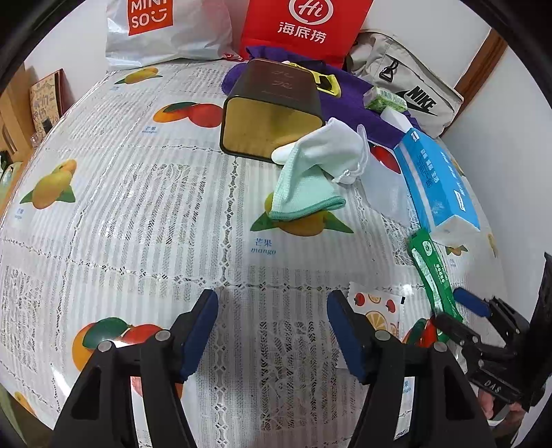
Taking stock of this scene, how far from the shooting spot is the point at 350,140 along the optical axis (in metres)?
0.133

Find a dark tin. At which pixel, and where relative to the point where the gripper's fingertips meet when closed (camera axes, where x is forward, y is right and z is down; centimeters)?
(272, 114), offset (1.1, 0.0, -13.1)

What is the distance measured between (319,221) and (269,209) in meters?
0.043

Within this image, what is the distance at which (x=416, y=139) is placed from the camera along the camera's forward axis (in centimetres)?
21.7

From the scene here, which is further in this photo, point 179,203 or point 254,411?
point 179,203

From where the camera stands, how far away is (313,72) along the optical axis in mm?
283

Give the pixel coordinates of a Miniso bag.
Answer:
(161, 31)

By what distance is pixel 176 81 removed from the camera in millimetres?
226

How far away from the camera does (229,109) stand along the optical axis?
0.456ft

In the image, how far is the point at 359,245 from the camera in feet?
0.562

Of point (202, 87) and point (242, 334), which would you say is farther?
point (202, 87)

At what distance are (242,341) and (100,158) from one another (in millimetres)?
207

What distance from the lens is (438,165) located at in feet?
0.628

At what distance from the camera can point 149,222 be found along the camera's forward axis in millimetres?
134

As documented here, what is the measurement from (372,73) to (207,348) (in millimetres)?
550

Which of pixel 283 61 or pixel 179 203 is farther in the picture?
pixel 283 61

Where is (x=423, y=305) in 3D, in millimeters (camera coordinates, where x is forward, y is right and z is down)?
(163, 149, 65)

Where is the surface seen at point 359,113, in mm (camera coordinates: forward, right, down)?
(234, 118, -172)

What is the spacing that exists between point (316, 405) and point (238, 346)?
6.8 cm
